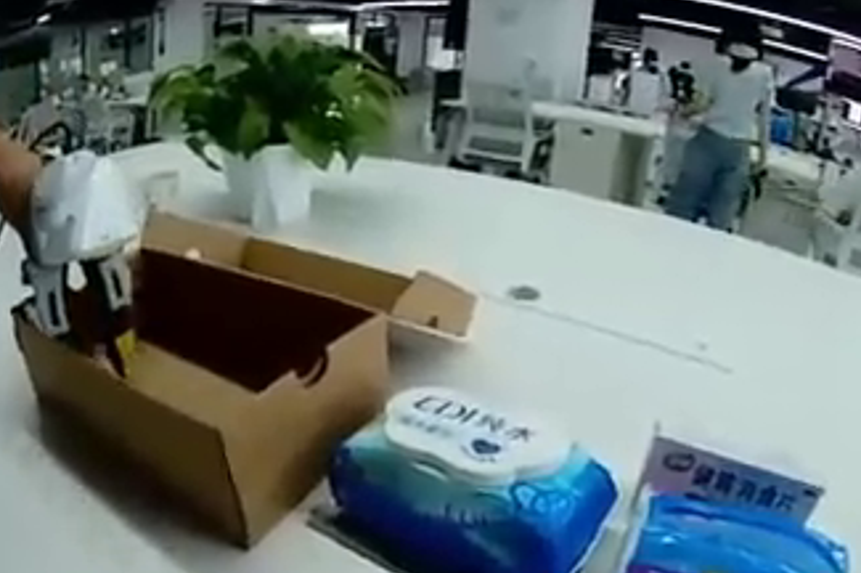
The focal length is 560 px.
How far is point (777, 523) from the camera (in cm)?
25.9
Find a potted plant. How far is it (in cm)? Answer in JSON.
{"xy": [287, 102], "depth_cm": 71.0}
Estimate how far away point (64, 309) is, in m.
0.348
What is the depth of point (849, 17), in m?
4.048
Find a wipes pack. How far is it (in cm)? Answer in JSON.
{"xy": [475, 500], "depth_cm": 27.2}
